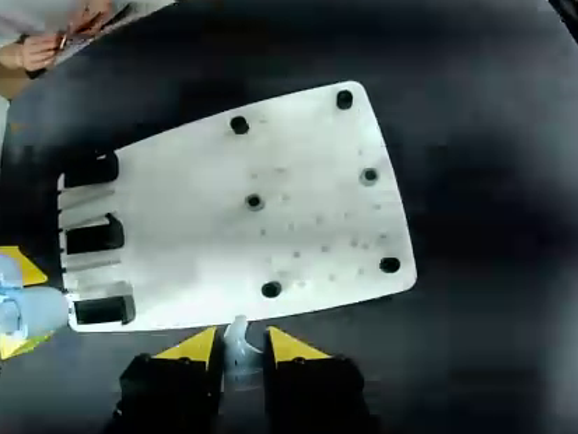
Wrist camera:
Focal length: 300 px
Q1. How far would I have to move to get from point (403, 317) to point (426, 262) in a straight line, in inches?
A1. 1.6

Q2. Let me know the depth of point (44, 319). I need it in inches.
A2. 3.6

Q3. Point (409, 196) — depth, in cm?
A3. 20.3

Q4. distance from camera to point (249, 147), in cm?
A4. 21.5

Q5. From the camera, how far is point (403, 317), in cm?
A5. 19.2

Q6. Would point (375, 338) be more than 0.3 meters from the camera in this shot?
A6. No.

